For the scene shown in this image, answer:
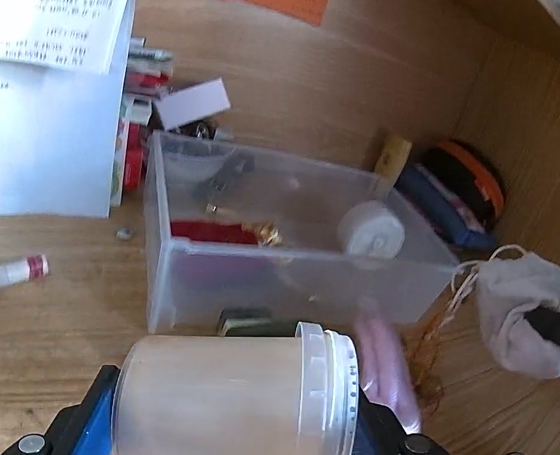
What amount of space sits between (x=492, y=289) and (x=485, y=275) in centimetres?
1.1

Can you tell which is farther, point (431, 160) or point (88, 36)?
point (431, 160)

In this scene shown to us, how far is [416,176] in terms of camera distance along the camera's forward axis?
528mm

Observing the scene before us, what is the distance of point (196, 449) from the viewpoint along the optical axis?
81 mm

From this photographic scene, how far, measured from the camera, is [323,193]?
39.8 cm

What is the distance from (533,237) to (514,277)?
333mm

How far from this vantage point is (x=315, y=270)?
238mm

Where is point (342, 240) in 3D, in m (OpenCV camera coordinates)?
(0.062, 0.011, 0.361)

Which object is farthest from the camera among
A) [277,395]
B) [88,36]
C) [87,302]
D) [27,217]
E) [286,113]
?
[286,113]

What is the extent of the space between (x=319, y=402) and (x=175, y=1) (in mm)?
398

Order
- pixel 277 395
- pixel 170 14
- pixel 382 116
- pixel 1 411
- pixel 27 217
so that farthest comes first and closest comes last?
1. pixel 382 116
2. pixel 170 14
3. pixel 27 217
4. pixel 1 411
5. pixel 277 395

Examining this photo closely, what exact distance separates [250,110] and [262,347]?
39.1cm

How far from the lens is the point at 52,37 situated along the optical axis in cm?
17.6

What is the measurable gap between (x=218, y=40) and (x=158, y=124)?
0.424 ft

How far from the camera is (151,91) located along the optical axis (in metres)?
0.28

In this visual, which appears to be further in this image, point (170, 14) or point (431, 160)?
point (431, 160)

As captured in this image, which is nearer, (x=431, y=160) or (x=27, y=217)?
(x=27, y=217)

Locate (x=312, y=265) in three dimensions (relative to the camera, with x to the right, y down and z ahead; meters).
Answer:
(0.021, 0.024, 0.234)

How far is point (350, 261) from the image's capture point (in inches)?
9.56

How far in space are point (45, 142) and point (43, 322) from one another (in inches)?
5.73

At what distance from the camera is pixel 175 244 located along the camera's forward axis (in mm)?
187

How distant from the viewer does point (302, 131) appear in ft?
1.63

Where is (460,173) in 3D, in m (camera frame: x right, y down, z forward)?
(0.273, -0.088, 0.506)
